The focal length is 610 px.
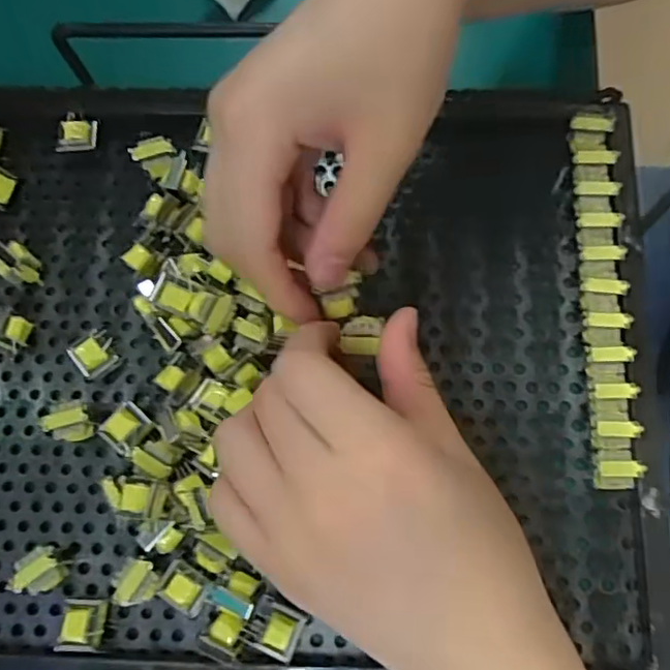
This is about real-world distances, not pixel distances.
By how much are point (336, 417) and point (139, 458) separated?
12.0 cm

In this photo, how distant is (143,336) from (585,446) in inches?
8.50

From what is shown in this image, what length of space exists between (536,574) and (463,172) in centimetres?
19.8

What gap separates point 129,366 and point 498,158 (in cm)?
21.1

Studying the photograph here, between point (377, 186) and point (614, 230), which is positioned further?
point (614, 230)

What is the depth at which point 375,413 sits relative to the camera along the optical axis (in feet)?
0.621

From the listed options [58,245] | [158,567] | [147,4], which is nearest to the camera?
[158,567]

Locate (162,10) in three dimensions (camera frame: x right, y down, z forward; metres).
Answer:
(-0.102, -0.193, 0.374)

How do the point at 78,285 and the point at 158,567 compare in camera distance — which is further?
the point at 78,285

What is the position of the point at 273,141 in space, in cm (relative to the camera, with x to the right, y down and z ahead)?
(-2.0, -6.3, 20.2)

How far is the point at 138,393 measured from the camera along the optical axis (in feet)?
0.967

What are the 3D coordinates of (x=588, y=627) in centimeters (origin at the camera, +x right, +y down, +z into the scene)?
(10.9, 12.5, 25.4)

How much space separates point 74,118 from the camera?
321 millimetres

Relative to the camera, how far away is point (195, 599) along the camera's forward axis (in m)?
0.253

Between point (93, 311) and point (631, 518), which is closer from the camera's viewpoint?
point (631, 518)

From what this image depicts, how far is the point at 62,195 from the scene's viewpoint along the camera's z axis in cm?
32.6

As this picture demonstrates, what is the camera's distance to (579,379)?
0.283 meters

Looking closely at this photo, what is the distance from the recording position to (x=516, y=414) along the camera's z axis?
281 mm

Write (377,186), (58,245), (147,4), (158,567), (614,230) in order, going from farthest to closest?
1. (147,4)
2. (58,245)
3. (614,230)
4. (158,567)
5. (377,186)

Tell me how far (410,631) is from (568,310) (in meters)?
0.173

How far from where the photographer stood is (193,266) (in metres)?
0.290

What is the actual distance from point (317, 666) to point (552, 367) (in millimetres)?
169

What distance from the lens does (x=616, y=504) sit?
268 millimetres
